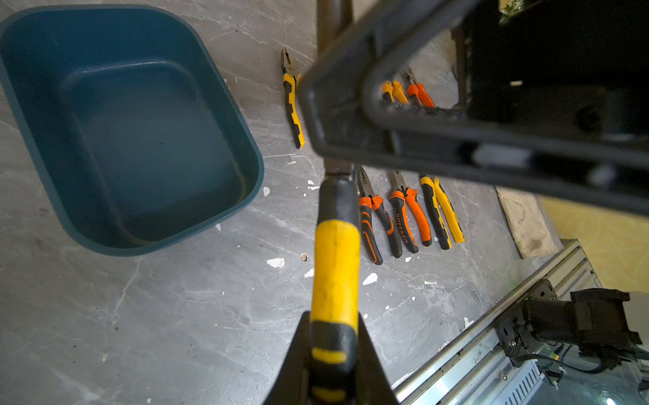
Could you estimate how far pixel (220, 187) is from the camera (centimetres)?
~28 cm
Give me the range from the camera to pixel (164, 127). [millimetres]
~279 mm
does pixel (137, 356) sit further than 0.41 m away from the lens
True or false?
false
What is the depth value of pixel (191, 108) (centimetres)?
~30 cm
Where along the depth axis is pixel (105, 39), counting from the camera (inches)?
~10 in
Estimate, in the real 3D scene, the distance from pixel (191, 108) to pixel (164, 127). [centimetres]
~4 cm
